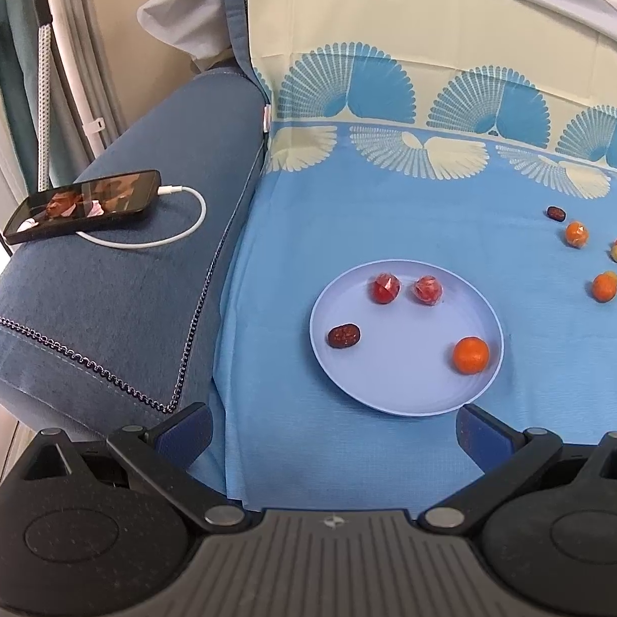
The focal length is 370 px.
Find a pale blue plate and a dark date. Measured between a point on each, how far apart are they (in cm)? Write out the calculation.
Pale blue plate: at (398, 388), depth ~ 35.2 cm
Dark date: at (343, 336), depth ~ 37.3 cm
Gap in the image plane ~ 7.2 cm
Depth gap = 37.3 - 35.2 = 2.1 cm
Total distance = sqrt(gap in the image plane**2 + depth gap**2) = sqrt(7.2**2 + 2.1**2) = 7.5 cm
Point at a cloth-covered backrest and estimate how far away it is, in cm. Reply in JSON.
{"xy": [449, 56], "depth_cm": 56.5}
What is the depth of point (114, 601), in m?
0.034
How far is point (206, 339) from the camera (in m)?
0.353
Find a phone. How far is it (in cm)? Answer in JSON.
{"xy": [81, 207], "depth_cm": 27.2}
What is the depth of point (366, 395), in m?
0.345
